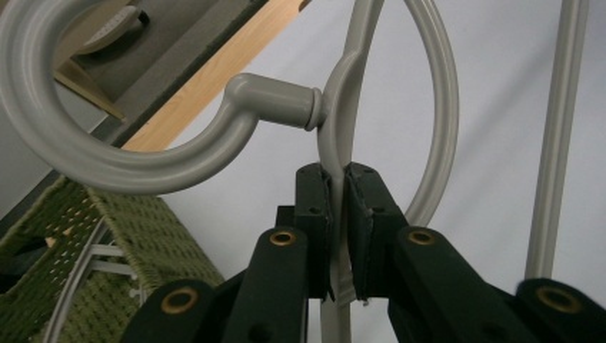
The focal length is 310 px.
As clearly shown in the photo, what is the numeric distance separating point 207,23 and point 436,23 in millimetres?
1599

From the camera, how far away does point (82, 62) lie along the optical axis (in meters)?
1.65

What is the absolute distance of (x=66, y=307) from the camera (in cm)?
36.9

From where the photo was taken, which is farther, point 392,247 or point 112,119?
point 112,119

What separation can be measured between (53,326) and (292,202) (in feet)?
1.06

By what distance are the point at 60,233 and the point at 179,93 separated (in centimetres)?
26.0

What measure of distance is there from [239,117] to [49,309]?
0.44 m

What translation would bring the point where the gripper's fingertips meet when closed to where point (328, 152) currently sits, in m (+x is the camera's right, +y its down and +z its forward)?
(-0.003, -0.012, -0.025)

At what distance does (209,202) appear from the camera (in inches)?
14.87

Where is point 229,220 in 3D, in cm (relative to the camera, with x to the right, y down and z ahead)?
(-8.5, 5.9, 36.0)

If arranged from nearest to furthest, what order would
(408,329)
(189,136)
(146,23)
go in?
(408,329)
(189,136)
(146,23)

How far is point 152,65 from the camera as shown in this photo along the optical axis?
1470 millimetres

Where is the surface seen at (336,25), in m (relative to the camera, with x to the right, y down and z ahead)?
(0.048, -0.203, 0.430)

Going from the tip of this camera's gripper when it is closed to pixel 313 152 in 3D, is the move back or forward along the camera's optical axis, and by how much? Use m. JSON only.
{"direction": "forward", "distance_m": 0.251}

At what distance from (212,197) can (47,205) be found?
160mm

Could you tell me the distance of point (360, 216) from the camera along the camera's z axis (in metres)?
0.08

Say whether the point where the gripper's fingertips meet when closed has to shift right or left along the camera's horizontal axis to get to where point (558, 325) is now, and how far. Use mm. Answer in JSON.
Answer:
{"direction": "right", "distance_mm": 31}

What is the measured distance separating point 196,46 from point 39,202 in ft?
4.29

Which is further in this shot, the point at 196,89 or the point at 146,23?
the point at 146,23

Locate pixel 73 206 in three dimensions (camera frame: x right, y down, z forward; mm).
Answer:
(-240, 38, 322)

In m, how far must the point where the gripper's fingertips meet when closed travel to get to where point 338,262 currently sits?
0.03

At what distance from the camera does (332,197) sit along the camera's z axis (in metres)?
0.09

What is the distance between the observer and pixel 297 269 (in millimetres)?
59

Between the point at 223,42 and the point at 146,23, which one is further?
the point at 146,23

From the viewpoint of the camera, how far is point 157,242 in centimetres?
29.0

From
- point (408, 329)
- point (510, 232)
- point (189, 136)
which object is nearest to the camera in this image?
point (408, 329)

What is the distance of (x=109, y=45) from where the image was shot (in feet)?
5.38
